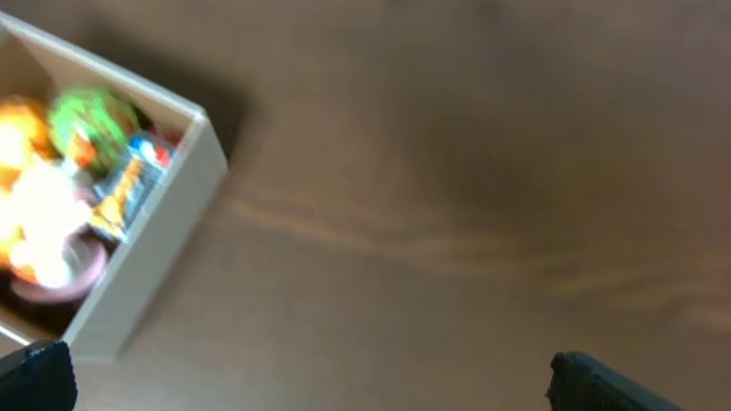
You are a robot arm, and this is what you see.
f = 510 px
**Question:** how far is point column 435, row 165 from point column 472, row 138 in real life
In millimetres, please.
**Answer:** 45 millimetres

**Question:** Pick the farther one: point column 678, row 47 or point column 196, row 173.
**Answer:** point column 678, row 47

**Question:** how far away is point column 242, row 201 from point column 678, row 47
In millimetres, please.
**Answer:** 456 millimetres

